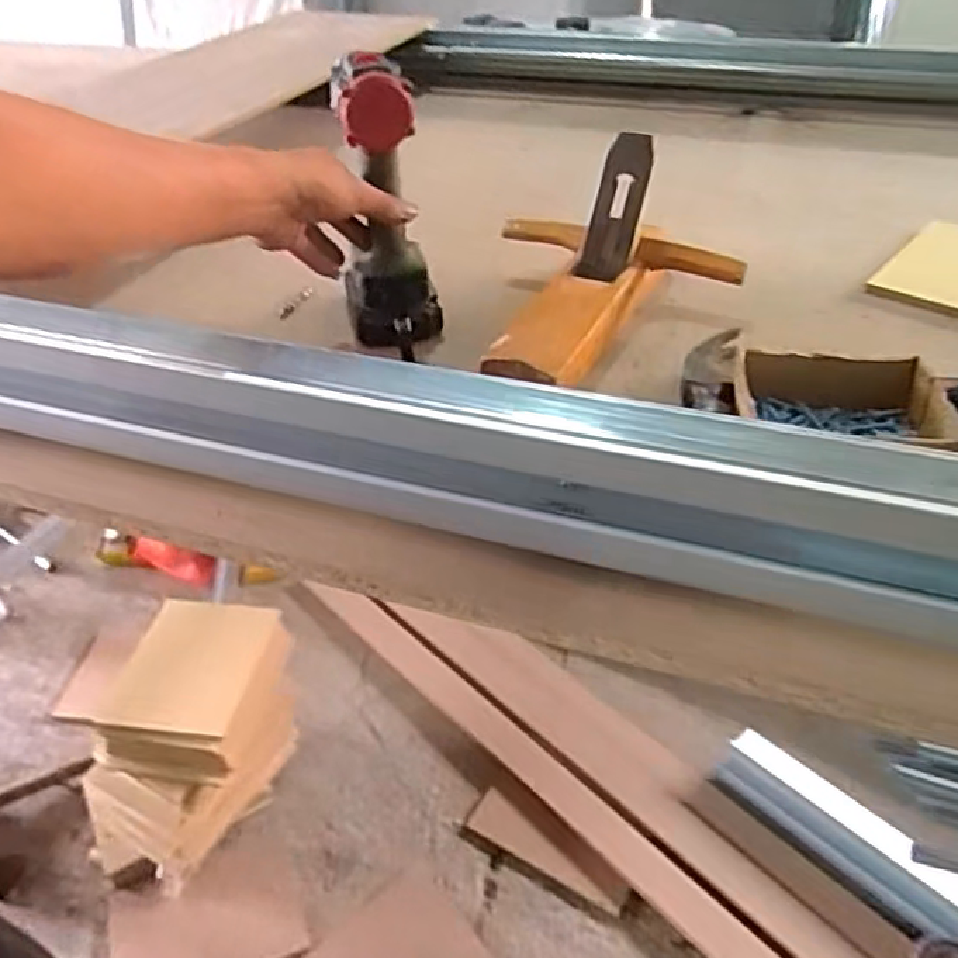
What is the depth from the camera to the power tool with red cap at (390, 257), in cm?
70.7
